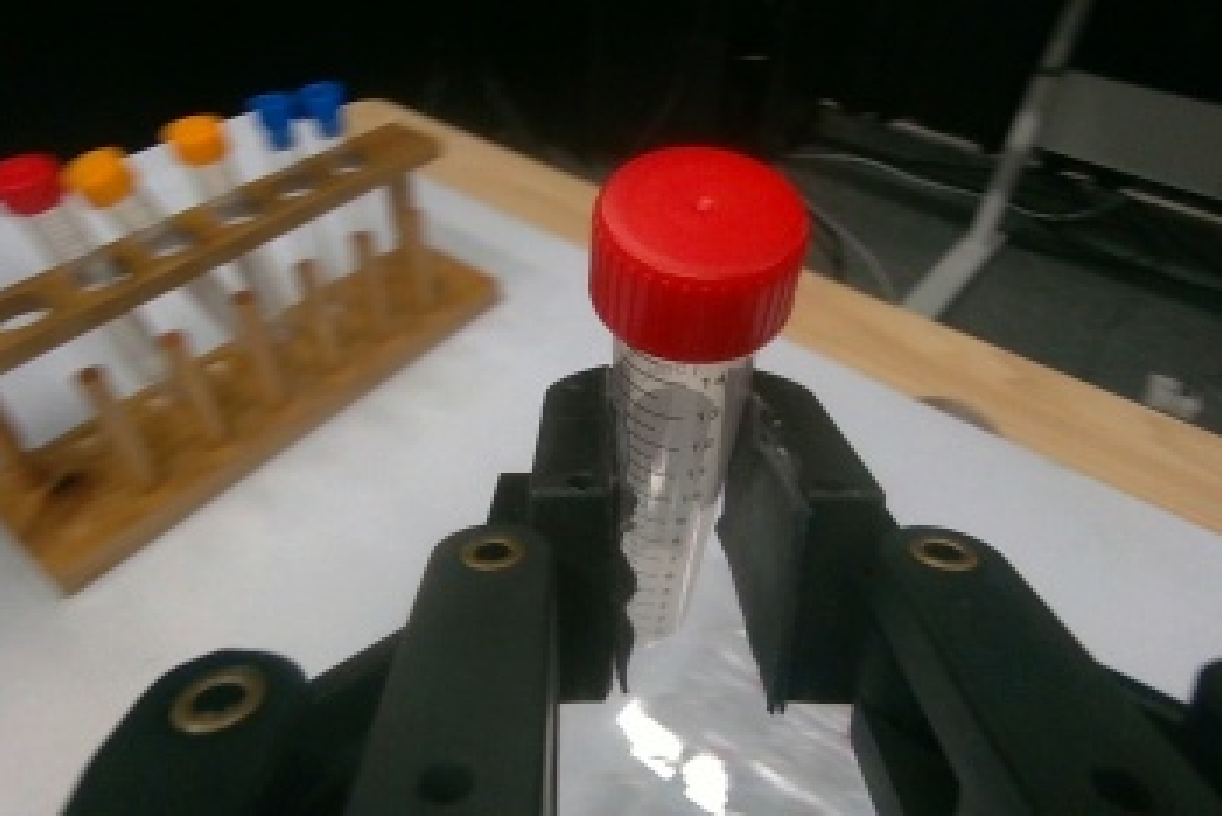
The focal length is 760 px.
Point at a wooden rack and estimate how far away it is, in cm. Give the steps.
Location: (85, 492)
Edge pixels: (140, 232), (245, 473)
Size in pixels = √((245 - 140)² + (473 - 232)²) = 263 px
Actual size ≈ 10.4 cm
Depth = focal length · actual size / size in pixels = 760 · 10.4 / 263 = 30.1 cm
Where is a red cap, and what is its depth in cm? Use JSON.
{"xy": [19, 183], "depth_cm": 24.4}
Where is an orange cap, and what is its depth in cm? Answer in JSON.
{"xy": [96, 176], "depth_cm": 26.6}
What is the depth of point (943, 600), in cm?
6.3
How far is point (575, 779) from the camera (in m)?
0.239
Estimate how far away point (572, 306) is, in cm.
42.2
